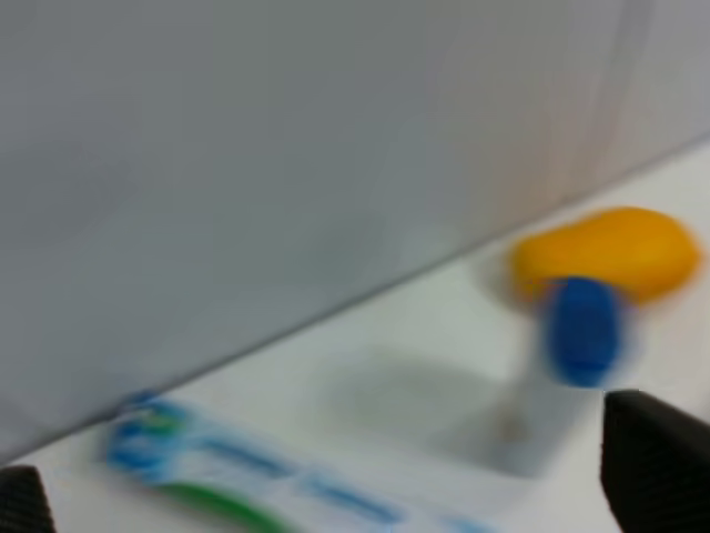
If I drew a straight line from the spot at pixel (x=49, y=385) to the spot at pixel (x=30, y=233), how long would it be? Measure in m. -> 0.13
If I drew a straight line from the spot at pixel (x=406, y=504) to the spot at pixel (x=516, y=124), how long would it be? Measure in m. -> 0.24
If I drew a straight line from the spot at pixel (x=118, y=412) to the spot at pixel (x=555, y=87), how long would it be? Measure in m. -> 0.34
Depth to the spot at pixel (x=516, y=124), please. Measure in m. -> 0.43
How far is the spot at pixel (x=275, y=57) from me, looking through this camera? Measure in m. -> 0.31
